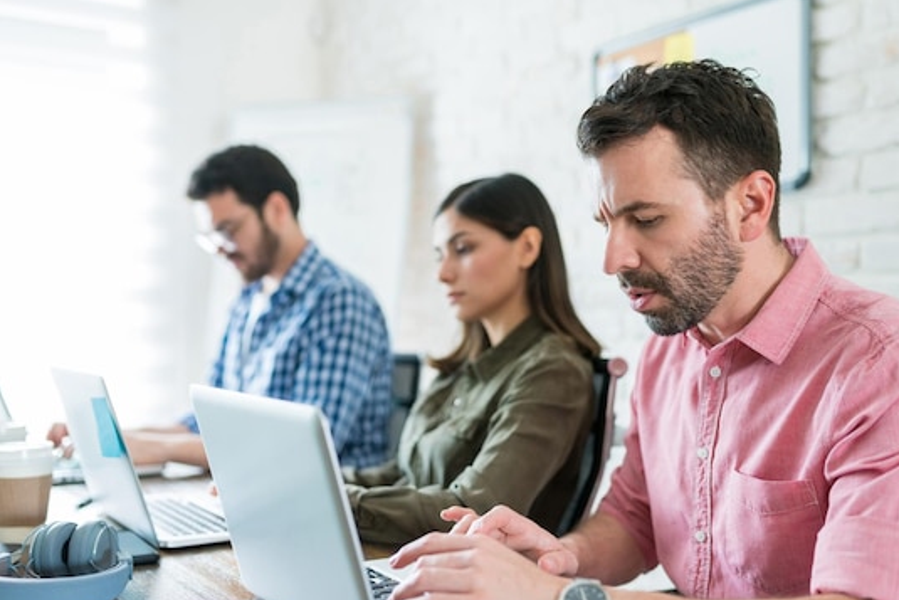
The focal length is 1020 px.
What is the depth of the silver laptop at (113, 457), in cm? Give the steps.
Opposite edges: (52, 369), (209, 545)
Actual span ≈ 34.4 cm
Apparent span = sqrt((209 - 52)^2 + (545 - 369)^2) = 236 px
Depth = focal length * actual span / apparent span = 1020 * 34.4 / 236 = 148.7 cm
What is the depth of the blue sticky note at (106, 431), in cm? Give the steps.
Opposite edges: (103, 397), (114, 458)
Actual span ≈ 8.7 cm
Apparent span = sqrt((114 - 103)^2 + (458 - 397)^2) = 62 px
Depth = focal length * actual span / apparent span = 1020 * 8.7 / 62 = 143.1 cm
